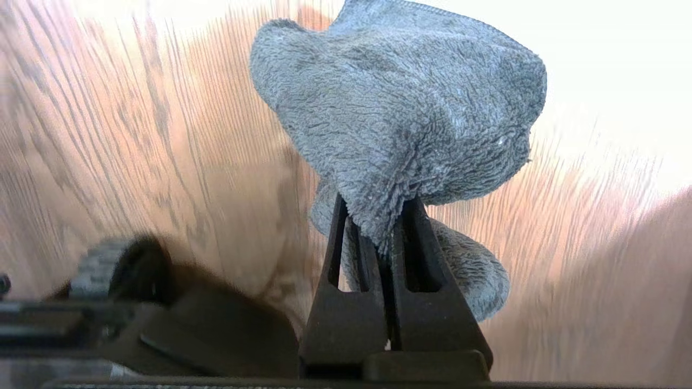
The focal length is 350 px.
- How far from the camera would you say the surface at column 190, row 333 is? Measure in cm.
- Roughly 38.6 cm.
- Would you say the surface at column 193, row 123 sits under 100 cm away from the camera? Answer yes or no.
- yes
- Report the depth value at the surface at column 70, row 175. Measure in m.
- 0.504 m.
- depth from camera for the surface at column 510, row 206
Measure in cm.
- It's 47.4 cm away.
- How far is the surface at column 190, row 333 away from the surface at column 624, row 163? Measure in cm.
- ~56.3 cm
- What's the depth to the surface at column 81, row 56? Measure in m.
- Estimated at 0.434 m.
